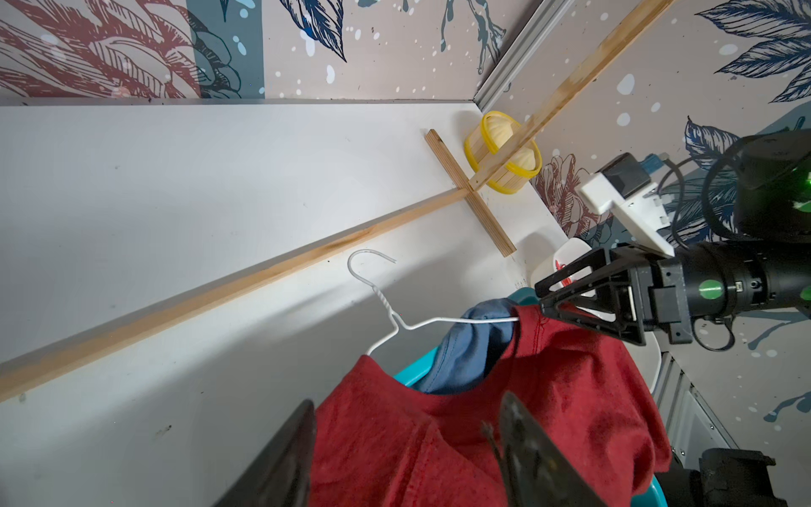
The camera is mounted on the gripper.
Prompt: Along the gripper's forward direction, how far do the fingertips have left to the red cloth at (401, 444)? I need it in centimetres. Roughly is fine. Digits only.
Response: 4

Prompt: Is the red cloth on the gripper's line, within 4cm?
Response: no

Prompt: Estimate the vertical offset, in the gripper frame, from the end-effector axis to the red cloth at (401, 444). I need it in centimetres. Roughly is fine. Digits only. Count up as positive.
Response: -9

